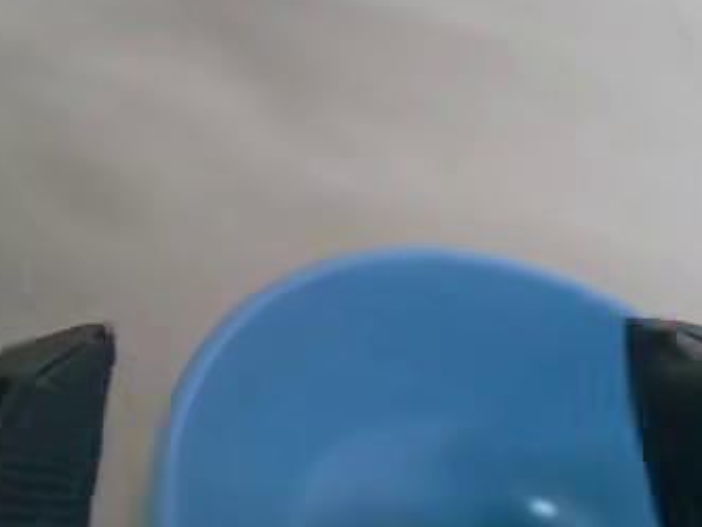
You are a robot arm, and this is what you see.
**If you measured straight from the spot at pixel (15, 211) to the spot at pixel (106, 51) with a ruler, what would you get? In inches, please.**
3.3 in.

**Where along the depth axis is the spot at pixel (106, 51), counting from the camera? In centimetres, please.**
29.6 cm.

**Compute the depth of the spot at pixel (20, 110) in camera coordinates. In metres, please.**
0.265 m.

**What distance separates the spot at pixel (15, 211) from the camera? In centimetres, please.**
24.1 cm.

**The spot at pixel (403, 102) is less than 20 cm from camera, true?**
No.

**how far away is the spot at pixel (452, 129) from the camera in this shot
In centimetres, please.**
33.3 cm.

